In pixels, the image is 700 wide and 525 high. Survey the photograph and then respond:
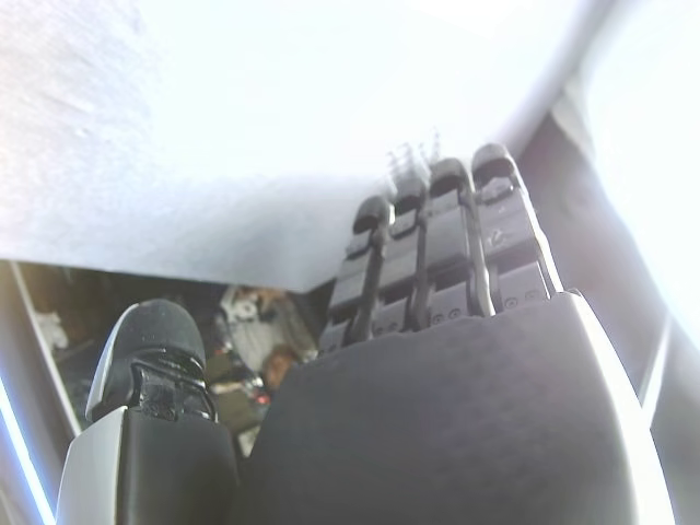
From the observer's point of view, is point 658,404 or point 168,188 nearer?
point 168,188

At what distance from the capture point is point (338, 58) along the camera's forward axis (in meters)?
0.267

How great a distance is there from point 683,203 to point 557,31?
27.9cm

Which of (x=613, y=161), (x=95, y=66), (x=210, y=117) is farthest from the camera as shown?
(x=613, y=161)

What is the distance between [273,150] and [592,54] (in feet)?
1.443

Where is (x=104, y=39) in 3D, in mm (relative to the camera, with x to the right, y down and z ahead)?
(-133, -118, 173)

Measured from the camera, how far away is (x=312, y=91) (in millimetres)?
284

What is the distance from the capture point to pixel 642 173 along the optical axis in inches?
19.71

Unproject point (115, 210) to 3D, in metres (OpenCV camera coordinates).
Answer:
(-0.212, -0.056, 0.294)

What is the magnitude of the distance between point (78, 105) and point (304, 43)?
0.458 ft

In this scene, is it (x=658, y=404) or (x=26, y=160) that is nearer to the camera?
(x=26, y=160)

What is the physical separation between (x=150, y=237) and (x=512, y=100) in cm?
48.8

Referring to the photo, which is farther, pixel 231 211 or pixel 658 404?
pixel 658 404

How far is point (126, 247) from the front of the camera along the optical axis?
35.3cm

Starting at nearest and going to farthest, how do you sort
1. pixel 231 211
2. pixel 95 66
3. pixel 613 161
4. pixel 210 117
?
pixel 95 66 → pixel 210 117 → pixel 231 211 → pixel 613 161

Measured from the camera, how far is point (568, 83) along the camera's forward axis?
538mm

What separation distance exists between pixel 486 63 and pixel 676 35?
0.645 ft

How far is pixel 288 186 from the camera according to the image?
0.400 metres

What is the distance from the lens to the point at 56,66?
172 mm

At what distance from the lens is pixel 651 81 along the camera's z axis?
0.414m

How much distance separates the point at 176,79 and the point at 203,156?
8.1 centimetres

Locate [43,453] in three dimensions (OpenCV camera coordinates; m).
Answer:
(-0.414, 0.218, 0.438)

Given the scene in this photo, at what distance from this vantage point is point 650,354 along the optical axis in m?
0.663
